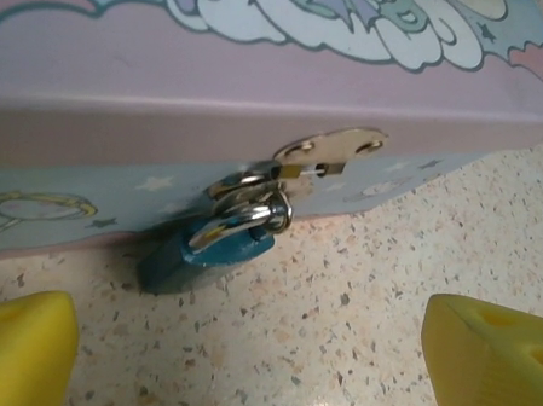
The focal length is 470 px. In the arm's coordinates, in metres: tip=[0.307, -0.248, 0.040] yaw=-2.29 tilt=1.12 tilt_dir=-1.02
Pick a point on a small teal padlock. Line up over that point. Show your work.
Small teal padlock: at (200, 253)
Where the gripper would land: (185, 341)
Offset right in the picture ≈ -0.008 m (measured in the arm's xy plane; from this camera angle, the point appears right of the landing spot)
Offset up in the picture ≈ 0.014 m
Picture right, in the arm's axes = (cos(yaw), sin(yaw)) = (cos(-2.29), sin(-2.29)) = (-0.659, -0.752)
Picture up, in the arm's axes = (-sin(yaw), cos(yaw)) = (0.752, -0.659)
Move = offset right * picture right + offset up * picture up = -0.008 * (-0.659, -0.752) + 0.014 * (0.752, -0.659) = (0.016, -0.003) m
New position = tip + move = (0.307, -0.248) + (0.016, -0.003) = (0.323, -0.251) m
Distance to move = sqrt(0.016^2 + (-0.003)^2) = 0.016 m
Lined up to begin with (within 0.02 m)? 0.016 < 0.02, so yes
